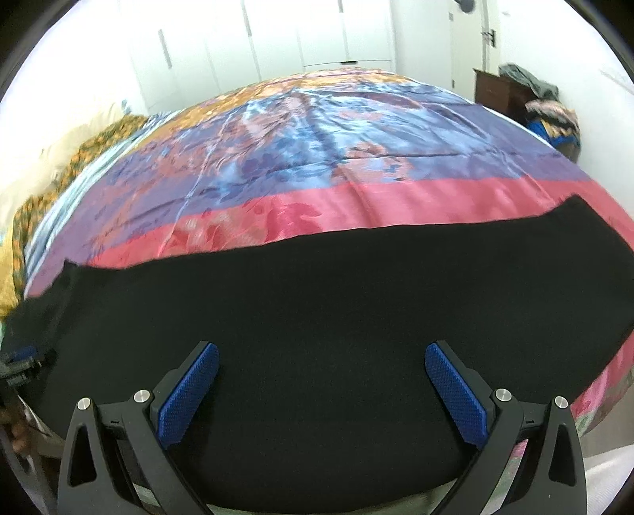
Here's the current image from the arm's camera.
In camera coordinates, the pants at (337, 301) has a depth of 13.4cm.
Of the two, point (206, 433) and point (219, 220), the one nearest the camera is point (206, 433).
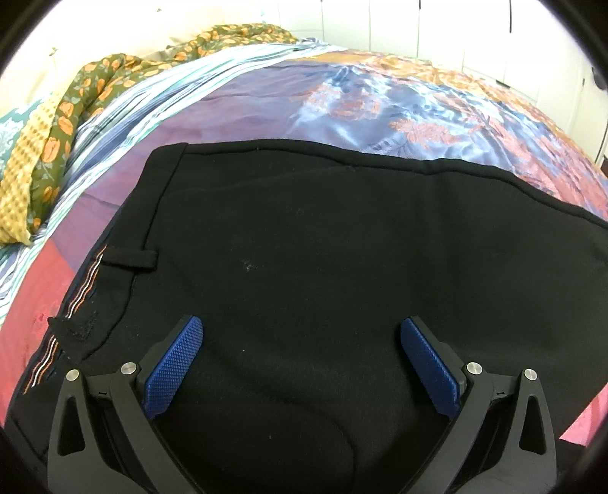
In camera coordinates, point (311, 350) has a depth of 10.5cm.
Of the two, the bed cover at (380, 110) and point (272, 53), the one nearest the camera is the bed cover at (380, 110).
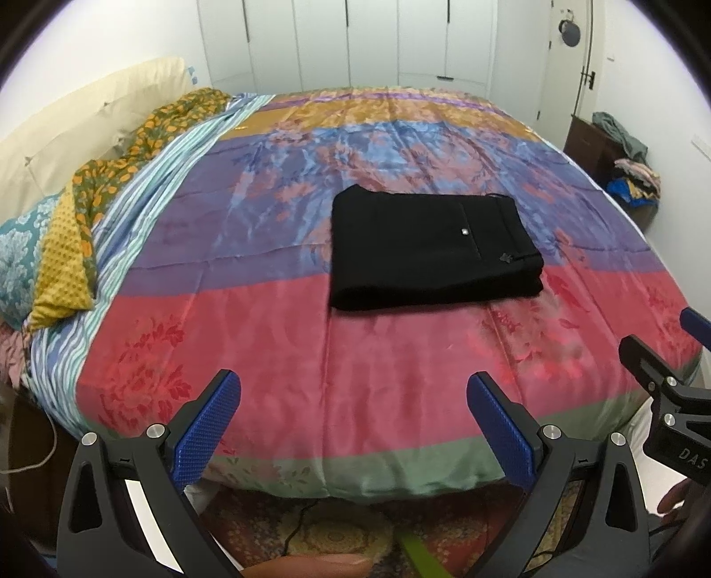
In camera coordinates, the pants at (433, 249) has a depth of 35.6cm.
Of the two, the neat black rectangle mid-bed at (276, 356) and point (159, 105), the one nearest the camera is the neat black rectangle mid-bed at (276, 356).
